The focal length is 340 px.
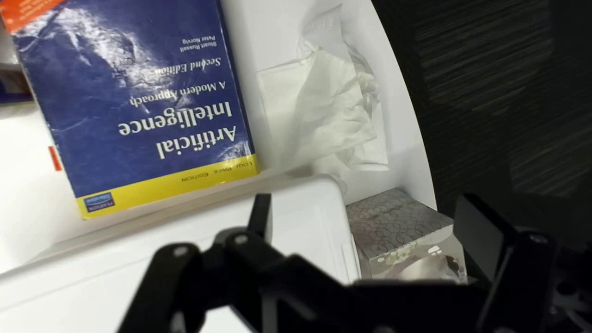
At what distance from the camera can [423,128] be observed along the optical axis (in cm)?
135.6

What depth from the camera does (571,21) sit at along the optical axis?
141.9 cm

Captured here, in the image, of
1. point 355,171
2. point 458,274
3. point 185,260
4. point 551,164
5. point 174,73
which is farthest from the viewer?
point 551,164

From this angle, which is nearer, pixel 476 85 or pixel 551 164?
pixel 476 85

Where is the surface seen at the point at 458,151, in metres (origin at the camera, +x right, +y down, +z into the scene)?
(0.666, -0.070, 1.420)

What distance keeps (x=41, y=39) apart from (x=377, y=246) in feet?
1.198

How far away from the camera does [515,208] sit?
5.137 ft

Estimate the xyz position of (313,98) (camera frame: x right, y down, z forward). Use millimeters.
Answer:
(18, -85, 419)

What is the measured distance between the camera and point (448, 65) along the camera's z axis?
4.337ft

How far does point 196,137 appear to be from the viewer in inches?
13.64

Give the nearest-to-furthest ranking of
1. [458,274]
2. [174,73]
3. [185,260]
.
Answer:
[185,260] → [174,73] → [458,274]

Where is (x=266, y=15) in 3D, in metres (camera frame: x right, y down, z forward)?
(-0.037, -0.171, 0.380)

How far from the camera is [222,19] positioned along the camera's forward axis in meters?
0.331

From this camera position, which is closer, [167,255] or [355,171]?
[167,255]

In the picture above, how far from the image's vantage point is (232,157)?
1.181 ft

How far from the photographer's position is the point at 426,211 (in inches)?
15.82

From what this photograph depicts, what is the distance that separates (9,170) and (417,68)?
1.263 m

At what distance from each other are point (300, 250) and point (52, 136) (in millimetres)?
248

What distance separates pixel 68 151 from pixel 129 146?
5.1cm

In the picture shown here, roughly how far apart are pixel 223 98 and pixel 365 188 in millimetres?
231

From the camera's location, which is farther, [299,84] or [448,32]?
[448,32]

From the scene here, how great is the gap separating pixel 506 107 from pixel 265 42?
54.80 inches

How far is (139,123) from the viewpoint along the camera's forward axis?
0.328m
